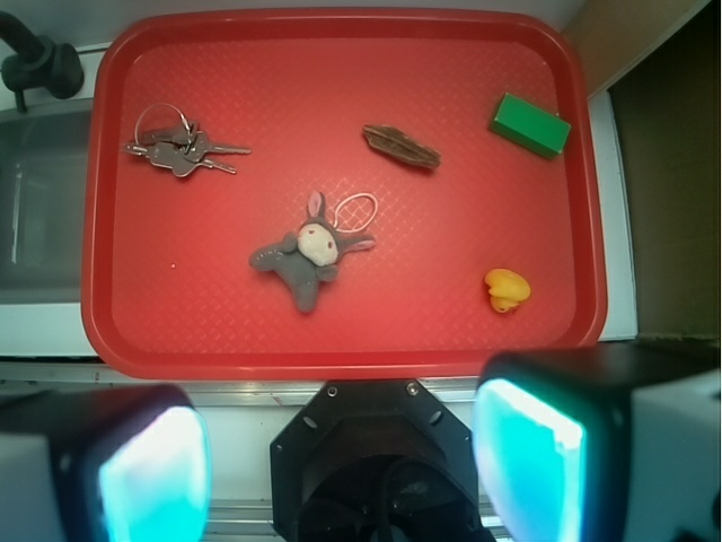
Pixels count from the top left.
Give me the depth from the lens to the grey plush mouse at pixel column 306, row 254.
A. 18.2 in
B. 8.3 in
B.
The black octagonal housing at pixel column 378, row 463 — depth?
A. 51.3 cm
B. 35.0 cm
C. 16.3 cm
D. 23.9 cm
C.
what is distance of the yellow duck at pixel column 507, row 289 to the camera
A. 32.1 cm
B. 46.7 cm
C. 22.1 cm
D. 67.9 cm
C.
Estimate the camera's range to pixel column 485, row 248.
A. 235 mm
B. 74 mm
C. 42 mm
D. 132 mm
A.
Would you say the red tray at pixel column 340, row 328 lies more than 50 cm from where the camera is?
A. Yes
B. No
B.
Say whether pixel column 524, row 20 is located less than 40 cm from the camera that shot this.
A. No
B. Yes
B.
